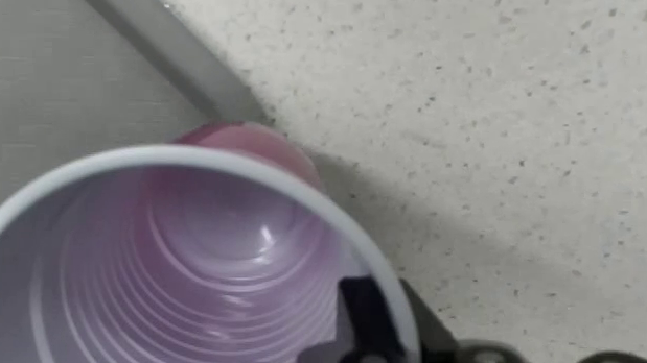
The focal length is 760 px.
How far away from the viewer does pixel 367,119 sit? 29.5 centimetres
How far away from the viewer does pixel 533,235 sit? 31.9 centimetres
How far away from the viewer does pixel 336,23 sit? 28.1 centimetres
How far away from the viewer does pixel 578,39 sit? 29.1 centimetres
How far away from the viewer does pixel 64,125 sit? 28.3 centimetres
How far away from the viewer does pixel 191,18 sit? 27.5 centimetres
